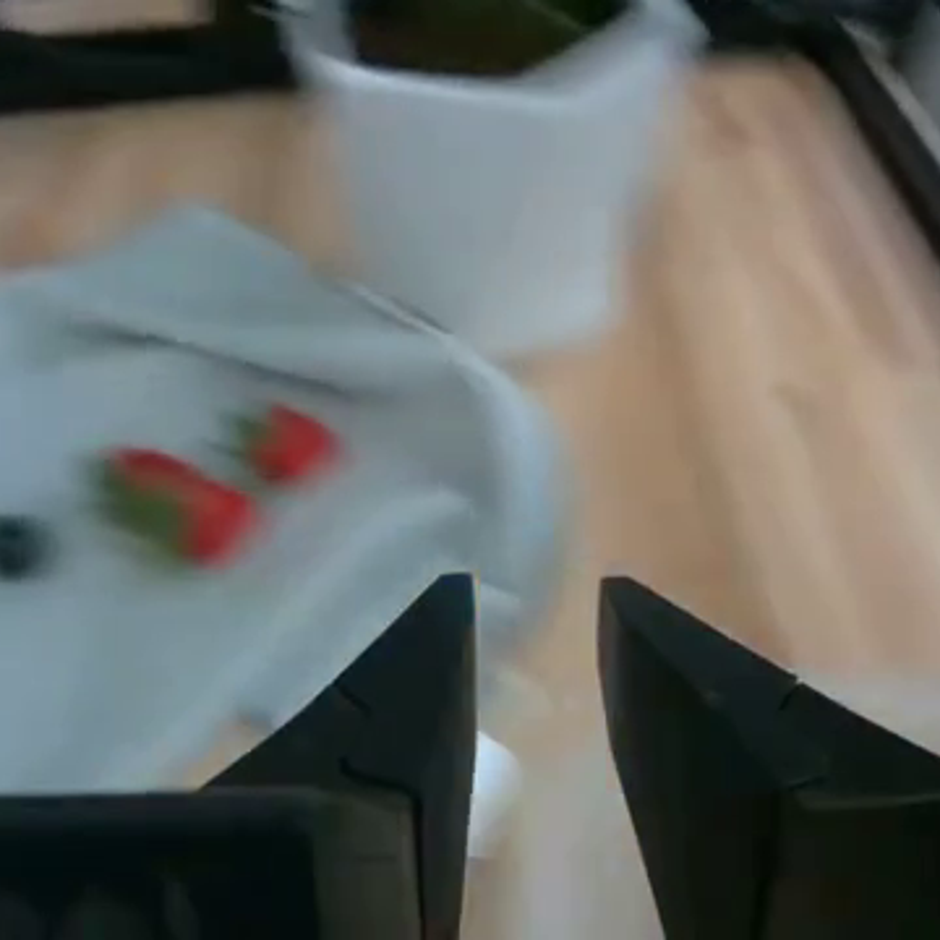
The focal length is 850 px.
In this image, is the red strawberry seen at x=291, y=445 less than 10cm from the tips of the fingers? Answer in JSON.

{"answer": false}

